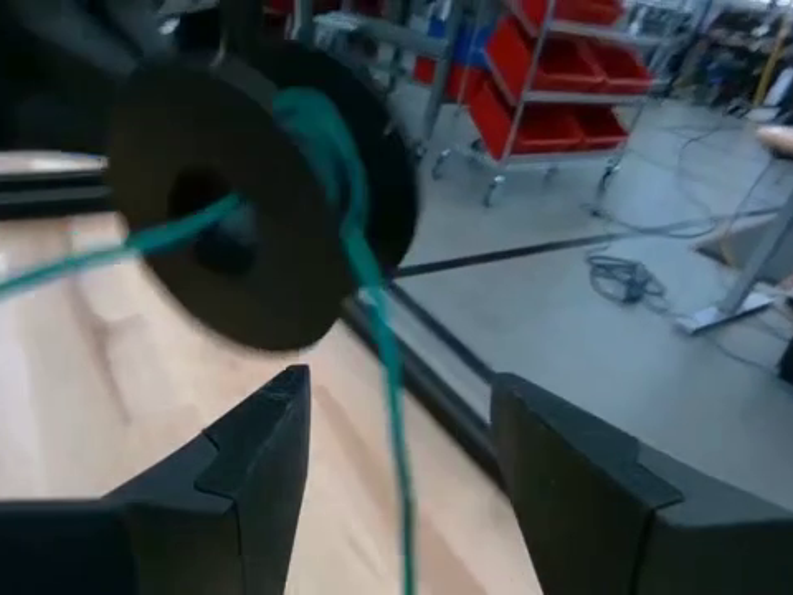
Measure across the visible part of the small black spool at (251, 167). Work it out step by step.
True size ≈ 5.7 cm
Edge pixels: (155, 63), (356, 279)
Size in pixels = √((356 − 155)² + (279 − 63)²) = 295 px
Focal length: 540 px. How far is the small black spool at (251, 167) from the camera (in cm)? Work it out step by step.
Distance from the camera = focal length × true size ÷ size in pixels = 540 × 5.7 ÷ 295 = 10.4 cm
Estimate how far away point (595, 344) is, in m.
1.925
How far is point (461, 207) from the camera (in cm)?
287.4
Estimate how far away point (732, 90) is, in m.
4.532
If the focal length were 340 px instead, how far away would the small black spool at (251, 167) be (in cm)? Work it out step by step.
Distance from the camera = focal length × true size ÷ size in pixels = 340 × 5.7 ÷ 295 = 6.6 cm
